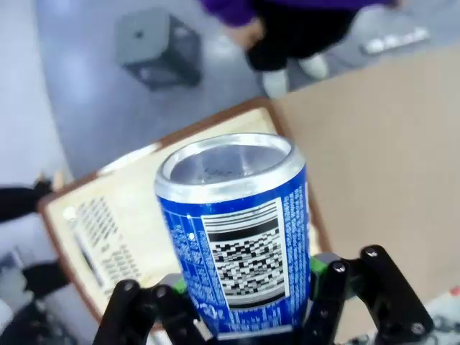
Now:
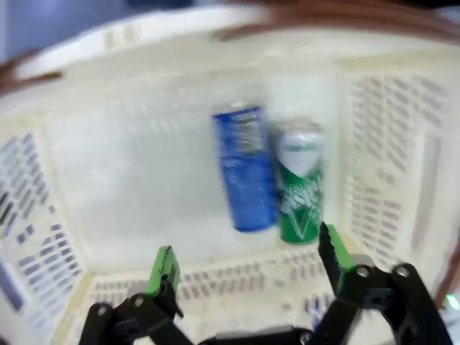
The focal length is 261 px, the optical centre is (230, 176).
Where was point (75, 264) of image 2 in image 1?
[136, 271]
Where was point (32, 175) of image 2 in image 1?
[106, 218]
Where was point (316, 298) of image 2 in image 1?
hidden
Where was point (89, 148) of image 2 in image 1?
[137, 200]
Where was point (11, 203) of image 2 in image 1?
[96, 232]
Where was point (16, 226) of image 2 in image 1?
[99, 244]
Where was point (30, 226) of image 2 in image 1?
[107, 245]
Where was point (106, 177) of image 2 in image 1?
[149, 215]
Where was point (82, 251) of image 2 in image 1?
[141, 263]
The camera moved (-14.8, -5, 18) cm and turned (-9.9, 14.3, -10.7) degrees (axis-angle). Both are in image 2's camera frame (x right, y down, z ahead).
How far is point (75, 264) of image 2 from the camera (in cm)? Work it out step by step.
In image 1: (136, 271)
Lens distortion: too large to triangulate
Depth by eye ≈ 29.5 cm
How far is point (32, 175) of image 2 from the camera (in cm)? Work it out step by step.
In image 1: (106, 218)
Lens distortion: too large to triangulate
Depth by eye ≈ 23.5 cm
